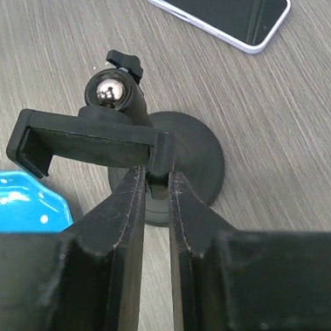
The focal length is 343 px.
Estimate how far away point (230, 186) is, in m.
0.323
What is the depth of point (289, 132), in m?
0.330
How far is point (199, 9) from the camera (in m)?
0.369
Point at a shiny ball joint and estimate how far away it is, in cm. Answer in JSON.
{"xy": [107, 90], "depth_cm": 17.2}
